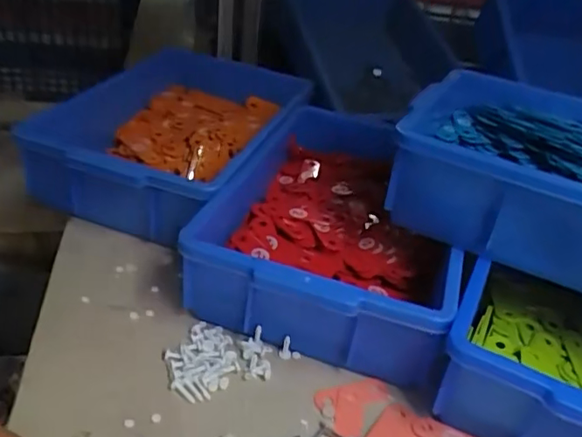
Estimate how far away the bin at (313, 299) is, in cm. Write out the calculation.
Opposite edges: (178, 235), (454, 319)
Actual size: about 31.1 cm
Size in pixels = sqrt((454 - 178)^2 + (319 - 235)^2) = 288 px
Focal length: about 570 px
Distance = focal length * actual size / size in pixels = 570 * 31.1 / 288 = 61.6 cm
